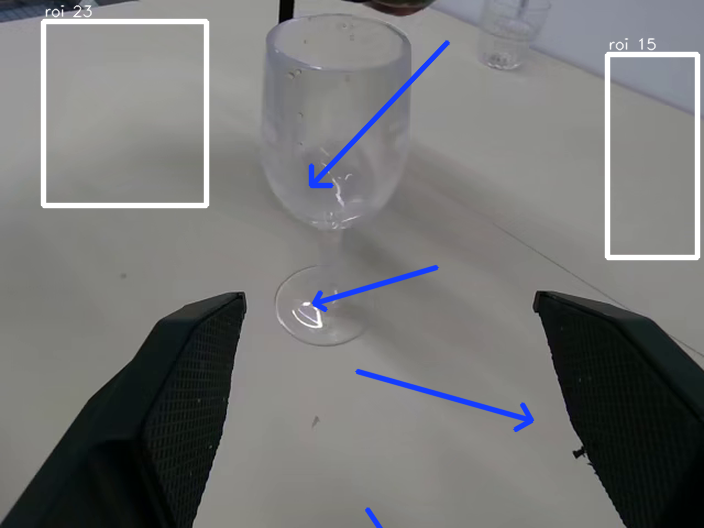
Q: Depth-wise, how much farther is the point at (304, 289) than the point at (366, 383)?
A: By about 4.3 cm.
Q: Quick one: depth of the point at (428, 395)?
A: Roughly 26.2 cm from the viewpoint.
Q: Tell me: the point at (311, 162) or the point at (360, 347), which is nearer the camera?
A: The point at (311, 162) is closer.
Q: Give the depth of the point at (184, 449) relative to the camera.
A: The depth is 6.7 cm.
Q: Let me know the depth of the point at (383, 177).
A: It's roughly 20.0 cm from the lens.
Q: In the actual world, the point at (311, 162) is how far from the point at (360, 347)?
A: Around 13.7 cm, point to point.
